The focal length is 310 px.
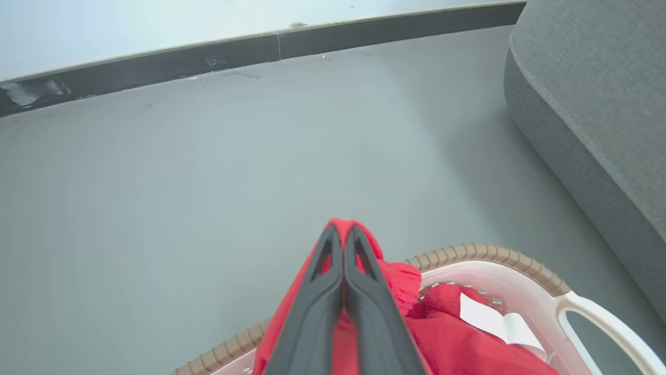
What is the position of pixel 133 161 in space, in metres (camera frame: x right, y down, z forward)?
(-0.283, -0.037, 0.446)

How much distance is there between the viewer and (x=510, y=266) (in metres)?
0.203

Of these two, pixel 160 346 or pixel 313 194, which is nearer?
pixel 160 346

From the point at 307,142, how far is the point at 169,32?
260 mm

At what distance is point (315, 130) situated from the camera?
1.629 feet

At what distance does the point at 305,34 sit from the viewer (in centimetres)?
55.3

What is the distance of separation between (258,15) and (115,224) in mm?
373

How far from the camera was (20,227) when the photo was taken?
383mm

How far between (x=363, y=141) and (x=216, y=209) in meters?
0.241

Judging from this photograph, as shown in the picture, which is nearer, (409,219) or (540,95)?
(540,95)

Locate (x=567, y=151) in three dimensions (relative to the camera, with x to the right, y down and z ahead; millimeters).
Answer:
(270, -42, 336)

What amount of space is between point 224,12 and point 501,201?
1.659ft

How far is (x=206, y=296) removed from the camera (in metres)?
0.355

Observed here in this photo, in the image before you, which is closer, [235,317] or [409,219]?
[235,317]

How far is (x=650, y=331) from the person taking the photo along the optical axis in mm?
342

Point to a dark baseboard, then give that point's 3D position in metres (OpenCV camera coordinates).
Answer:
[237,54], at (-0.161, -0.224, 0.539)

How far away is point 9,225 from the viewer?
38.4 centimetres

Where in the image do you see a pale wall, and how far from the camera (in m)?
(199,12), 0.471 m

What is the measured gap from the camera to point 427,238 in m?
0.410
